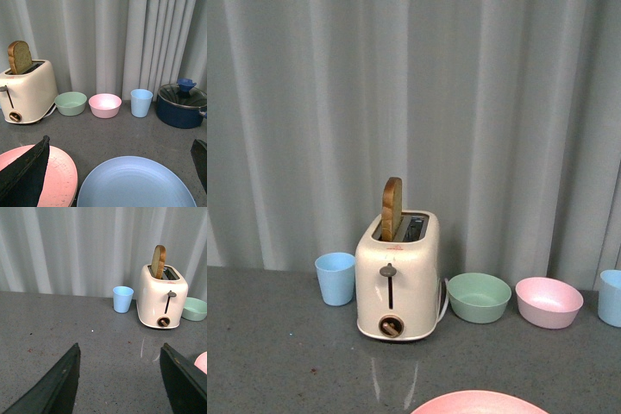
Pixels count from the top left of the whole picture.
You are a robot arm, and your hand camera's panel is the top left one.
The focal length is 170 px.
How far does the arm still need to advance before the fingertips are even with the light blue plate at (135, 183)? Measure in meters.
0.169 m.

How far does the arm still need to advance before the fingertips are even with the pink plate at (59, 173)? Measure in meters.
0.189 m.

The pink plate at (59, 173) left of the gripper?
Yes.

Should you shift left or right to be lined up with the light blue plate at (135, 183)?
Right.

